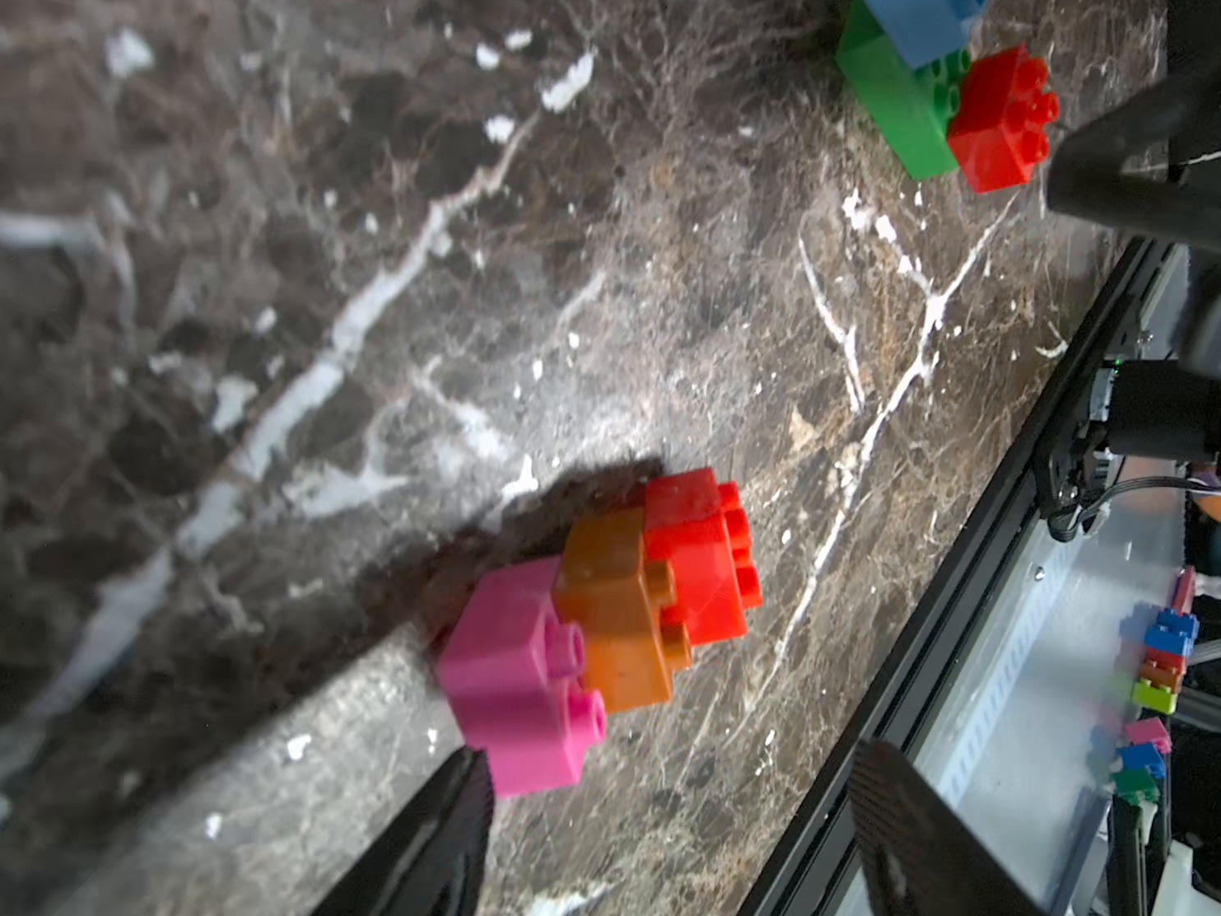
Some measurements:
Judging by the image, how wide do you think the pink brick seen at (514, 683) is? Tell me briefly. 1.0 inches, roughly.
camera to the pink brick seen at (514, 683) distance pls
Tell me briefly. Maybe 4.0 inches.
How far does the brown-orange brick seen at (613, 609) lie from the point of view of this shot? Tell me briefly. I'd say 4.6 inches.
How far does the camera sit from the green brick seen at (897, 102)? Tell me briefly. 7.8 inches or so.
